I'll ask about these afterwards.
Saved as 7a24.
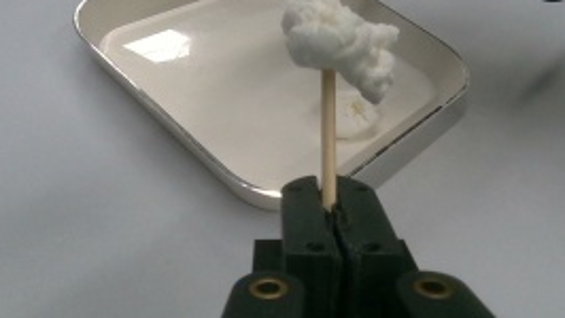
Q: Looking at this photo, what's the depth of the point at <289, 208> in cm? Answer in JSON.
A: {"estimate_cm": 9.3}
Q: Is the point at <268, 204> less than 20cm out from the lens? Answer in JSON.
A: {"estimate": true}
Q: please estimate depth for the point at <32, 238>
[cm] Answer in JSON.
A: {"estimate_cm": 15.2}
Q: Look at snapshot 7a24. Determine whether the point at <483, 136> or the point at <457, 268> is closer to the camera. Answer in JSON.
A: {"estimate": "point at <457, 268>"}
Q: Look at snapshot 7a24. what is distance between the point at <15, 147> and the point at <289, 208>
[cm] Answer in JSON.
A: {"estimate_cm": 13.3}
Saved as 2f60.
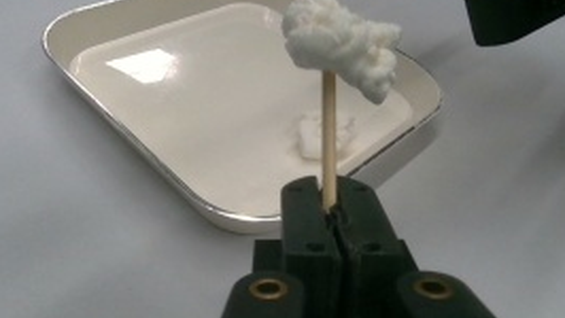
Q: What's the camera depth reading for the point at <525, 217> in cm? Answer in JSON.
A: {"estimate_cm": 20.9}
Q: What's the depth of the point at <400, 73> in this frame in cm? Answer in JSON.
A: {"estimate_cm": 25.2}
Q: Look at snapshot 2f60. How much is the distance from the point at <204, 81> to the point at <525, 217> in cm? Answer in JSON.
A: {"estimate_cm": 16.3}
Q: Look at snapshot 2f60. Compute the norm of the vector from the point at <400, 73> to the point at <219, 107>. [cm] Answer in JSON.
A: {"estimate_cm": 10.1}
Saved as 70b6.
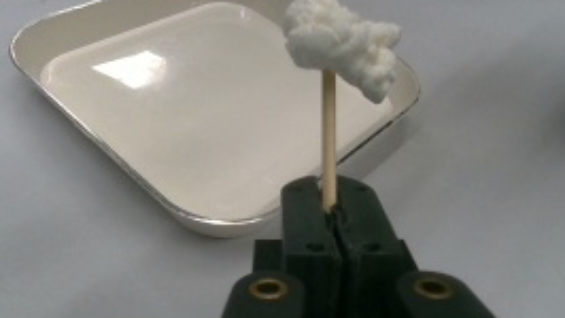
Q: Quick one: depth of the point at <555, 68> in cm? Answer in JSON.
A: {"estimate_cm": 30.6}
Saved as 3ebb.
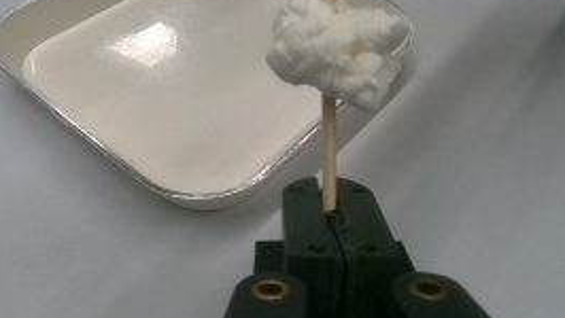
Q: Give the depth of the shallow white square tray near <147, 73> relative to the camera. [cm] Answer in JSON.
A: {"estimate_cm": 21.3}
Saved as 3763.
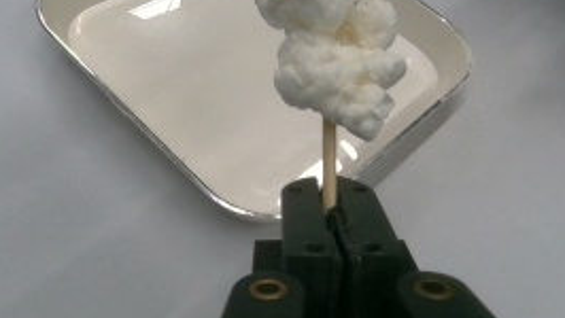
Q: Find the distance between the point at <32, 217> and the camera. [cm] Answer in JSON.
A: {"estimate_cm": 15.4}
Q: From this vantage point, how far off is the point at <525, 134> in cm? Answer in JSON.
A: {"estimate_cm": 22.0}
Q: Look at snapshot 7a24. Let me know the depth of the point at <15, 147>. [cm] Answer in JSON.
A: {"estimate_cm": 17.5}
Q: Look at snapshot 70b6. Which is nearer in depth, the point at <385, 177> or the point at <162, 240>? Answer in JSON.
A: {"estimate": "point at <162, 240>"}
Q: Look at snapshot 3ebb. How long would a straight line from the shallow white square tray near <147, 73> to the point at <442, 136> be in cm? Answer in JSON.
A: {"estimate_cm": 13.4}
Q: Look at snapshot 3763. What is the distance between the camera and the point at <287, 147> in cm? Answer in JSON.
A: {"estimate_cm": 18.8}
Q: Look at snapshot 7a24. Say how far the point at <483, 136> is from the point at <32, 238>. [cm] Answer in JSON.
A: {"estimate_cm": 20.4}
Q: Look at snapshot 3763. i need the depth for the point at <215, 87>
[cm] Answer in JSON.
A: {"estimate_cm": 19.9}
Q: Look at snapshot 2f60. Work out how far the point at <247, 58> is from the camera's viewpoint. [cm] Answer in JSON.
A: {"estimate_cm": 25.0}
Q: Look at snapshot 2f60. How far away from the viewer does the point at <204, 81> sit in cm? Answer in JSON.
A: {"estimate_cm": 22.9}
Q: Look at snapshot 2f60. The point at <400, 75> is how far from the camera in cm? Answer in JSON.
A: {"estimate_cm": 25.2}
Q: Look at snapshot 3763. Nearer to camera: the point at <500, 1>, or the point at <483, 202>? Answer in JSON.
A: {"estimate": "point at <483, 202>"}
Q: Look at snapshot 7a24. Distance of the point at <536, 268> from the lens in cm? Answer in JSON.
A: {"estimate_cm": 18.2}
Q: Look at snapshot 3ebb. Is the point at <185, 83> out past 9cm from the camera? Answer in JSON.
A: {"estimate": true}
